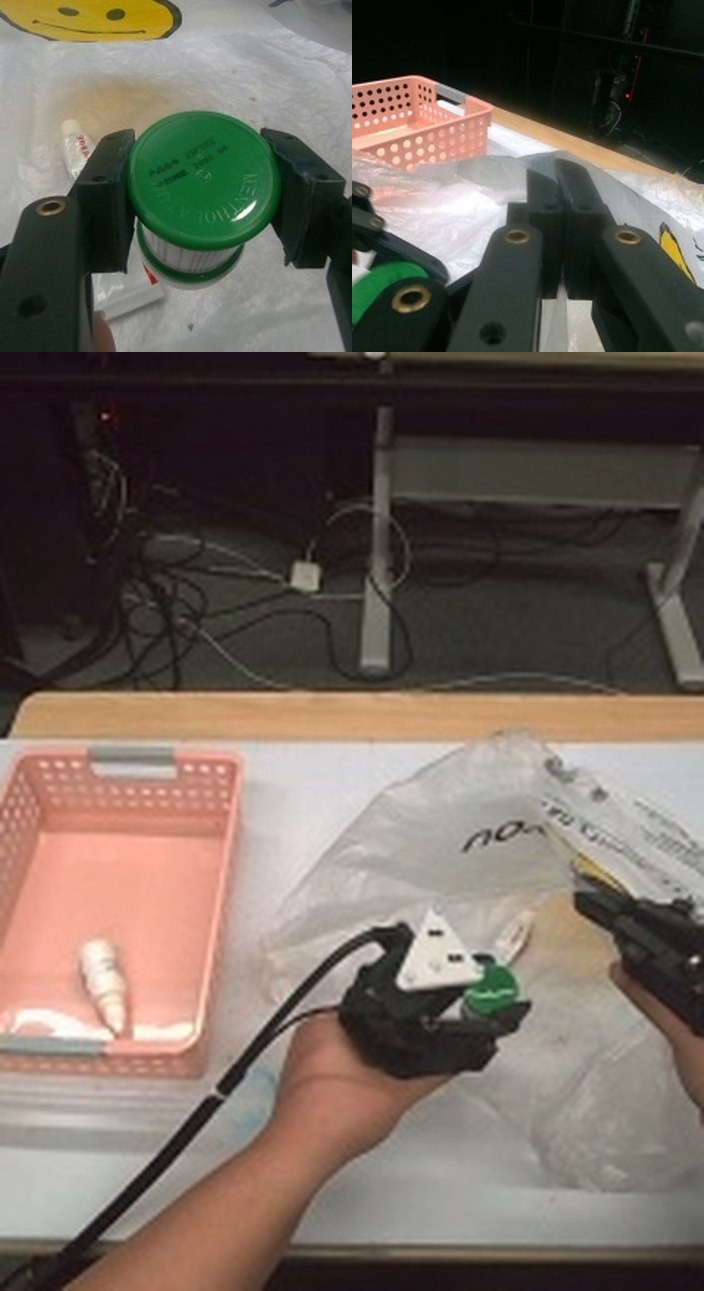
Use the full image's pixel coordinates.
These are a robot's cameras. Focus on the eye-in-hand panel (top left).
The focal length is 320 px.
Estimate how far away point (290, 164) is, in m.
0.07
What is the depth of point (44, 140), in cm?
21.9
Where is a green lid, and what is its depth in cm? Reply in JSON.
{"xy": [203, 179], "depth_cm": 7.5}
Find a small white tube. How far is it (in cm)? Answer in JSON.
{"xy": [75, 147], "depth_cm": 20.2}
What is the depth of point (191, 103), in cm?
25.5
